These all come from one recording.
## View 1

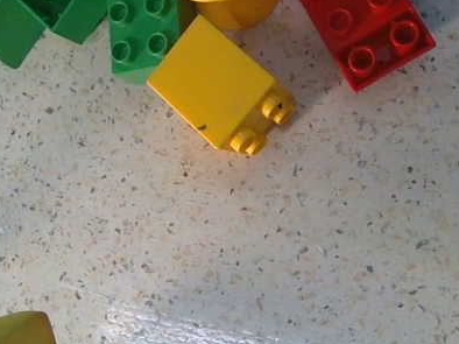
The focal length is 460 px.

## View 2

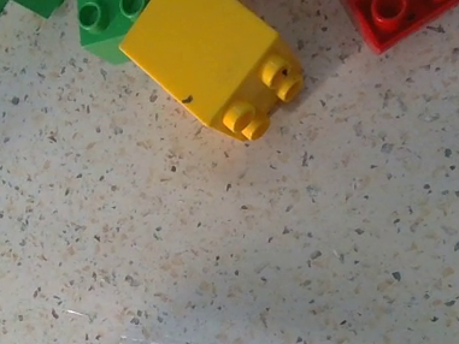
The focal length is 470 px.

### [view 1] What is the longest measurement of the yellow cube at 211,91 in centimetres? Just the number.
4.7

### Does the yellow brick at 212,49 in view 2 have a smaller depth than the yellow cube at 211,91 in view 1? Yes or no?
yes

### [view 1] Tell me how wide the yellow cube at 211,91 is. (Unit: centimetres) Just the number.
3.2

